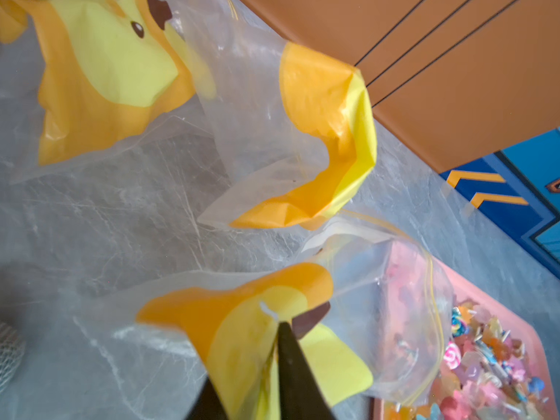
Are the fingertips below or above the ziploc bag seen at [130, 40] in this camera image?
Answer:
Below.
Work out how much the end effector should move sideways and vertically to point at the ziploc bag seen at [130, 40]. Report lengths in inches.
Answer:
Left by 2 inches and up by 4 inches.
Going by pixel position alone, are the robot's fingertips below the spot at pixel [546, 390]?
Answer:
No.
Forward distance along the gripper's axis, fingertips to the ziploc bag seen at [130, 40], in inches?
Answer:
3 inches.
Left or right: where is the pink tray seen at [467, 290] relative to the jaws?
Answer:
Right.
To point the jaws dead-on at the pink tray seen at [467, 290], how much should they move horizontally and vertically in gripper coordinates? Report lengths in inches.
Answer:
Right by 12 inches and down by 8 inches.
